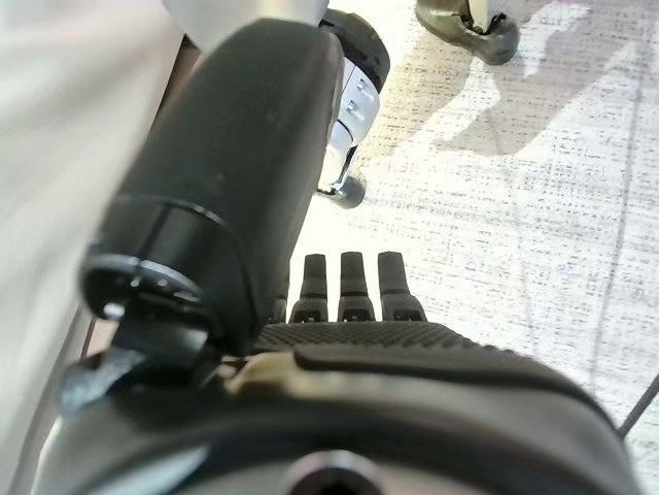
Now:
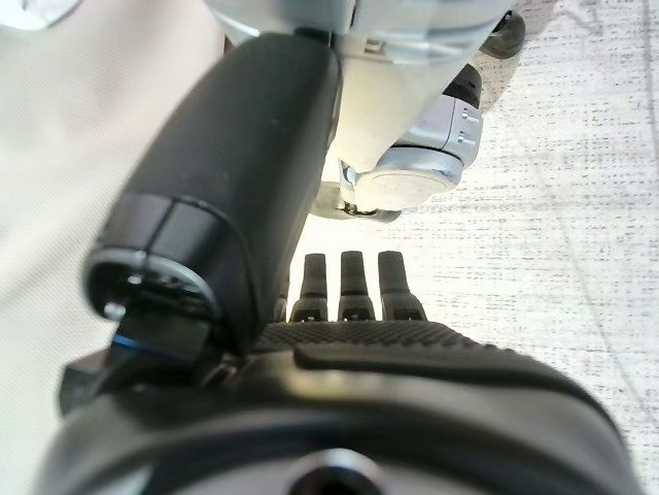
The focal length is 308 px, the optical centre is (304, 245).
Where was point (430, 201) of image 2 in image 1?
[391, 196]
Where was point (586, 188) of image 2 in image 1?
[539, 211]
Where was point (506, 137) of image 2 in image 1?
[475, 147]
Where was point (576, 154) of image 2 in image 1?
[537, 176]
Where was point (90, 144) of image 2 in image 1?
[42, 46]
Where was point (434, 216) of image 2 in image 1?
[391, 210]
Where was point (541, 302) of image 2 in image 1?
[473, 313]
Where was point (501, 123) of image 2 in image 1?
[474, 132]
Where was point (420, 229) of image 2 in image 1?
[376, 221]
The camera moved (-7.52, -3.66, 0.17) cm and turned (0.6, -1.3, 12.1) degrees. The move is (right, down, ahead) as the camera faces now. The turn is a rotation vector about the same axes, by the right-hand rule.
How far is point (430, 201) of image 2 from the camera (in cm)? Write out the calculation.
Same point in image 1: (391, 196)
Lens distortion: small
Corrected for the turn = (391, 196) rotated by (-0.6, 1.3, -12.1) degrees = (386, 181)
Disparity in x = 386 − 430 = -44 px
Pixels from centre = 386 − 304 = 82 px
Depth = (focal length × move right − pixels from centre × move ahead) ÷ disparity = (308 × (-7.52) − 82 × 0.17) ÷ (-44) = (-2316.16 − 13.94) ÷ (-44) = -2330.1 ÷ (-44) = 53.0 cm
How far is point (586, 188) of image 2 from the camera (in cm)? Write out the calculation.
Same point in image 1: (539, 211)
Lens distortion: small
Corrected for the turn = (539, 211) rotated by (-0.6, 1.3, -12.1) degrees = (537, 164)
Disparity in x = 537 − 586 = -49 px
Pixels from centre = 537 − 304 = 233 px
Depth = (focal length × move right − pixels from centre × move ahead) ÷ disparity = (308 × (-7.52) − 233 × 0.17) ÷ (-49) = (-2316.16 − 39.61) ÷ (-49) = -2355.77 ÷ (-49) = 48.1 cm
